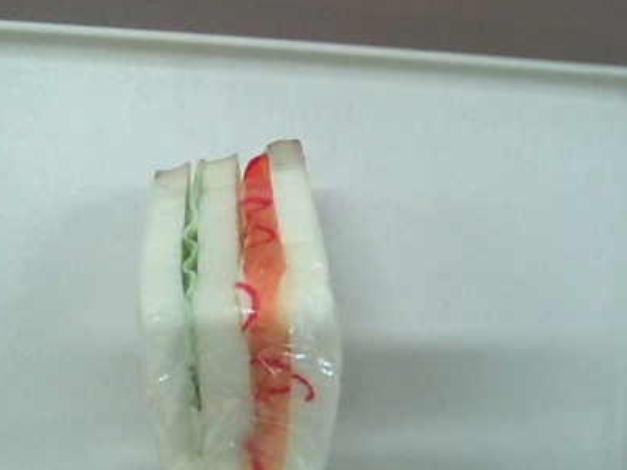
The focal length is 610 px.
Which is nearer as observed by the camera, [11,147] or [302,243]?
[302,243]

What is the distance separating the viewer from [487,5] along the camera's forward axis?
266 millimetres

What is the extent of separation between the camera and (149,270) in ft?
0.473

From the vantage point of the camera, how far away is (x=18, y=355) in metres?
0.233

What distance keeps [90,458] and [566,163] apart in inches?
9.22

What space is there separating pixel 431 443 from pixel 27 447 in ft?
0.547

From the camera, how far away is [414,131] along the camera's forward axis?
260 mm

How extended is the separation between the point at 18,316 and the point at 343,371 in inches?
5.21

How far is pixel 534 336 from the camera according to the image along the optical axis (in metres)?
0.266

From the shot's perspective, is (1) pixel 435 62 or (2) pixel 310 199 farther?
(1) pixel 435 62

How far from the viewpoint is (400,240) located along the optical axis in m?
0.258

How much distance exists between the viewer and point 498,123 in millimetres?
266

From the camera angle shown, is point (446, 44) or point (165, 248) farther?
point (446, 44)

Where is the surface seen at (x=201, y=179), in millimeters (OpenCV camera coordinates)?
(-31, -15, 170)

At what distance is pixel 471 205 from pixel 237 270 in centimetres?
15.0

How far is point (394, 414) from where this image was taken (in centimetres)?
25.5

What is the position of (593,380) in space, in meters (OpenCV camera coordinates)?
(0.124, 0.065, 0.270)

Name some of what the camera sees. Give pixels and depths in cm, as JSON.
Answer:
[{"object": "sandwich", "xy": [239, 365], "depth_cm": 13.1}, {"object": "tray", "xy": [523, 302], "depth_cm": 26.6}]
